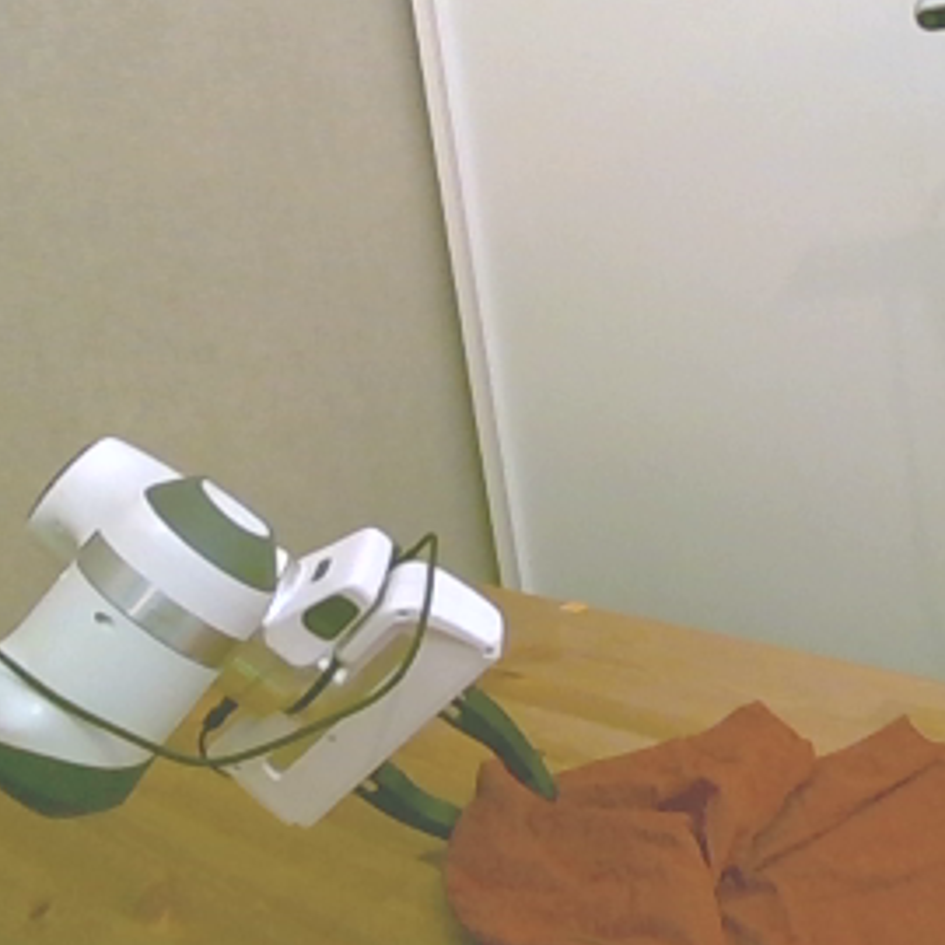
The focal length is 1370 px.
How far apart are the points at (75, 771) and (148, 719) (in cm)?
4.1
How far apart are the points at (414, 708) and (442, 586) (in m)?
0.079
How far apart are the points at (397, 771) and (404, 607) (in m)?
0.145
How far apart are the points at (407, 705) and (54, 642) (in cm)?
22.1
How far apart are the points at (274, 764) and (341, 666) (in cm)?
9.3
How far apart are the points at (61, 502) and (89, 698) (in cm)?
12.5
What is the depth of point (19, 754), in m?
0.652
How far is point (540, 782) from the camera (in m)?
0.840
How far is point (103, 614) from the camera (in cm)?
66.8
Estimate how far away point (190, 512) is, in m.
0.683
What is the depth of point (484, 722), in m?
0.823
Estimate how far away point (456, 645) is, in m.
0.791
